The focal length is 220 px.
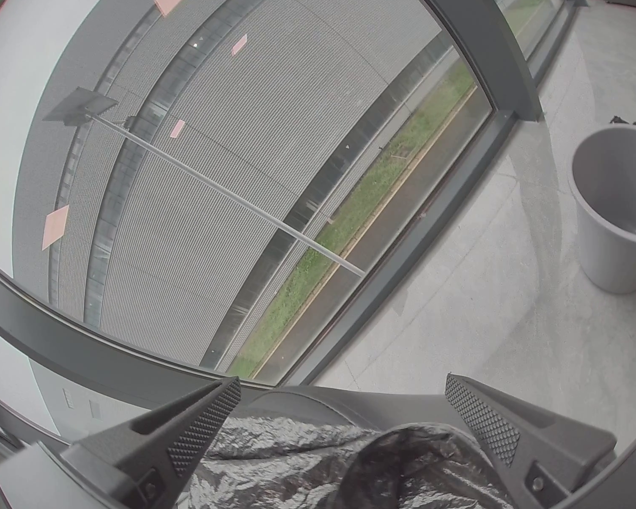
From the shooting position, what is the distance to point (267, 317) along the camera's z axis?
66.4 cm

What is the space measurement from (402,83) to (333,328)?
78.4 cm

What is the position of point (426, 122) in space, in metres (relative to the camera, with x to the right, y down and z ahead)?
(0.306, -0.391, 0.538)

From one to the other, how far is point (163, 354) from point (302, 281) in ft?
1.75

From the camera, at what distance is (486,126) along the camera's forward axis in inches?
22.13

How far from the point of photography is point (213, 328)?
62.3cm

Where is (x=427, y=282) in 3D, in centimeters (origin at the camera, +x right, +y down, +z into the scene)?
(31.2, 7.9, 57.4)

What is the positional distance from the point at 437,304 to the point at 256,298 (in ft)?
1.67

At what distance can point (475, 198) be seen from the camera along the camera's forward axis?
1.826ft

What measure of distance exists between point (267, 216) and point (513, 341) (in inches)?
24.91

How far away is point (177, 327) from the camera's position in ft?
1.92

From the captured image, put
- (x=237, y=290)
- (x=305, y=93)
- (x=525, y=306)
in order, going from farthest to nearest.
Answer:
(x=237, y=290)
(x=305, y=93)
(x=525, y=306)

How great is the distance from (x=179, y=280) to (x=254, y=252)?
0.724 ft

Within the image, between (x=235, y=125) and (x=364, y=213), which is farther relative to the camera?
(x=364, y=213)

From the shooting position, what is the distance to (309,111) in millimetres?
461

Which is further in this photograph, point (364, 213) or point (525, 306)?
point (364, 213)

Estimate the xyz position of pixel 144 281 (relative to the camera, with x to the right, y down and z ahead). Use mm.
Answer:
(-468, 64, 507)

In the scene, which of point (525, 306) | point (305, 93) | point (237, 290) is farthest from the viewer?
point (237, 290)

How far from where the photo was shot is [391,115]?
0.51 metres

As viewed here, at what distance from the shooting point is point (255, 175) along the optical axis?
492 mm

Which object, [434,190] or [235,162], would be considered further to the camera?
[434,190]

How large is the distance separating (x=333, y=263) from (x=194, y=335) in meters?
0.49

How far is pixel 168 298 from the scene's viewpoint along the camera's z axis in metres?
0.55
